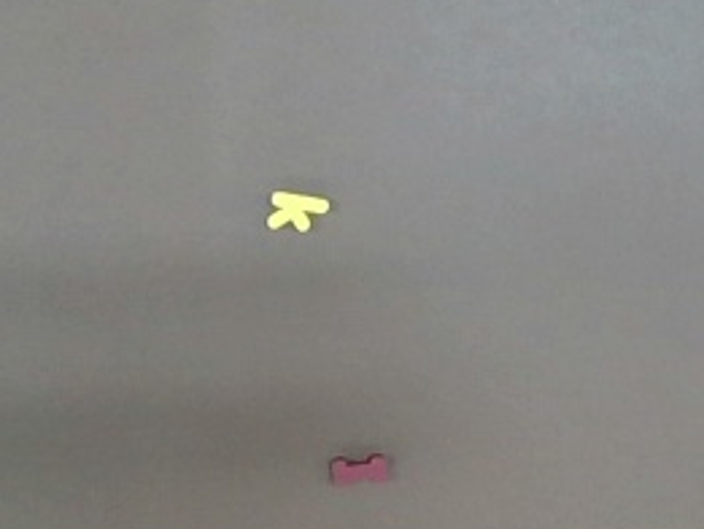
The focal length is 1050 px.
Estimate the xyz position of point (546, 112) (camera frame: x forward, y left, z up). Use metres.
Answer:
(0.606, -0.114, 0.089)

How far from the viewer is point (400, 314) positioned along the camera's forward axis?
2.054 ft

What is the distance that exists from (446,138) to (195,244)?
16.1 centimetres

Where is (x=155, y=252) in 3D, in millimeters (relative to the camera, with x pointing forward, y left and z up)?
(630, 115, 7)

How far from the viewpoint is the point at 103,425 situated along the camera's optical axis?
646 millimetres

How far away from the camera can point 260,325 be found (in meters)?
0.632

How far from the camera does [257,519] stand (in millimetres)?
648

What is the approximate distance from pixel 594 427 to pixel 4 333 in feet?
1.183

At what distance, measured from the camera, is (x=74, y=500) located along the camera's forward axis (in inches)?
25.73

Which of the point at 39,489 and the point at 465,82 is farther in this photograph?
the point at 39,489

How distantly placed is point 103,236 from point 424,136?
0.198 m

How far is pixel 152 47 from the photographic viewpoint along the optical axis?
614 millimetres

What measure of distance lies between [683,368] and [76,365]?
366 millimetres

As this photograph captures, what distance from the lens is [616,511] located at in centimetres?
63.4

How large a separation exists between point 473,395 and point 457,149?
148 millimetres

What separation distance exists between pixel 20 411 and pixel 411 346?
9.45 inches

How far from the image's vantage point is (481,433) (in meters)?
0.633

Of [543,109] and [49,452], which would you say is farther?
[49,452]

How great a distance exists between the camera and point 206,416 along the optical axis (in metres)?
0.641

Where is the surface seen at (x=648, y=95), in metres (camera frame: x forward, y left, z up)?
(0.600, -0.174, 0.099)
